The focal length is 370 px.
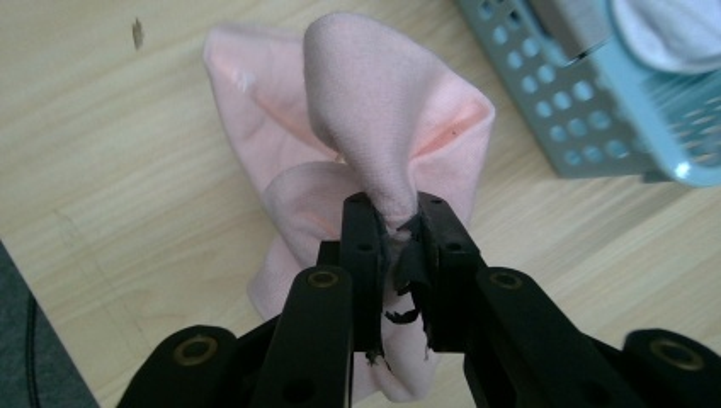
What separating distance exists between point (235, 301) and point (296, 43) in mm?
142

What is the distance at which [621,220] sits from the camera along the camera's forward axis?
221 millimetres

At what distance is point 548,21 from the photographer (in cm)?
14.1

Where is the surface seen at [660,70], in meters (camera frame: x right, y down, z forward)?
(0.182, -0.081, 0.222)

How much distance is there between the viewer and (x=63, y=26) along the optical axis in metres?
0.195

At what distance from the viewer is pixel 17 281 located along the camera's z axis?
783mm

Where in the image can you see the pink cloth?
(374, 128)

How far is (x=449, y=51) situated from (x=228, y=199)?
0.151 metres

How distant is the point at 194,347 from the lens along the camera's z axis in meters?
0.057

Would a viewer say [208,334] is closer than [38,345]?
Yes

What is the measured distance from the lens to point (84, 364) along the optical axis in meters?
0.191

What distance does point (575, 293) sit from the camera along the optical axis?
218mm

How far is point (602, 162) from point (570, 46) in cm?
6.6

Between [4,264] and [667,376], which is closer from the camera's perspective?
[667,376]

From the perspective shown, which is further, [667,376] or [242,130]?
[242,130]

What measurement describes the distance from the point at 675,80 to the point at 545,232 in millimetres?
124

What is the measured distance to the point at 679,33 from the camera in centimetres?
20.0

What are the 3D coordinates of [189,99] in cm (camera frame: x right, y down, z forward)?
(-9.3, -5.7, 20.0)
